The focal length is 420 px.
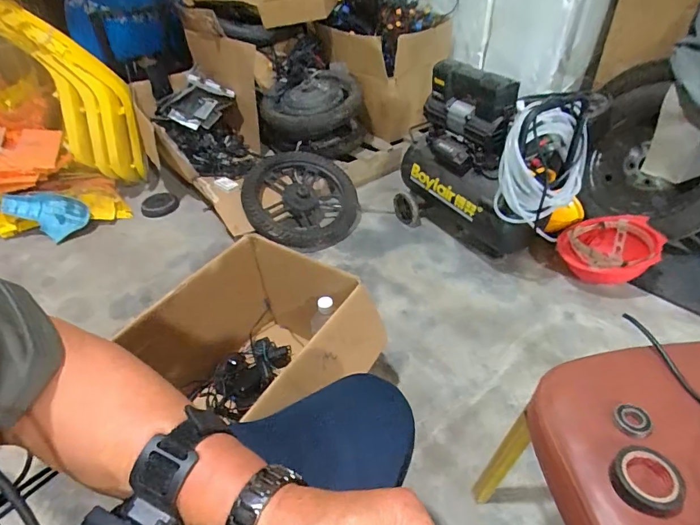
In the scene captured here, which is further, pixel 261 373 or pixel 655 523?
pixel 261 373

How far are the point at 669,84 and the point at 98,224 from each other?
1.807 metres

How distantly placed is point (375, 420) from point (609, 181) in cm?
121.5

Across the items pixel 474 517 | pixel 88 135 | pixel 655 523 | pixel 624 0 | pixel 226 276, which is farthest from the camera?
pixel 88 135

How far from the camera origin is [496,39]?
4.818ft

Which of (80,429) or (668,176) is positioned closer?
(80,429)

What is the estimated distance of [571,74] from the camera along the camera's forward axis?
1387mm

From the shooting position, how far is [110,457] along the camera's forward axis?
277mm

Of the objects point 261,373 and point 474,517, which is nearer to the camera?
point 474,517

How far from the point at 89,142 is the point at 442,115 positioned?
1224mm

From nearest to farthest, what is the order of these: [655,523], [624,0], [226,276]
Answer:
[655,523]
[226,276]
[624,0]

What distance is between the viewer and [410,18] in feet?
4.978

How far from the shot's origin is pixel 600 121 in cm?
130.4

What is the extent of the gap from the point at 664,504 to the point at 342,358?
0.493m

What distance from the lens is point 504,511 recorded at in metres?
0.784

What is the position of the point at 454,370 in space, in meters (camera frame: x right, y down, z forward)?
(0.256, 0.265, 1.038)

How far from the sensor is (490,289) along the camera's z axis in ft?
4.123

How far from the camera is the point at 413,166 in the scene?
4.372 feet

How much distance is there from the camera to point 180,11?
1588 millimetres

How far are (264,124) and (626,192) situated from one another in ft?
4.058

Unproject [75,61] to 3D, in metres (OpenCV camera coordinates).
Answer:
(-0.878, -0.641, 1.351)

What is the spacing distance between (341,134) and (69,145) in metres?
0.980

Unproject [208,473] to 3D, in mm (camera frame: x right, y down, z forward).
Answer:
(-89, 133, 266)
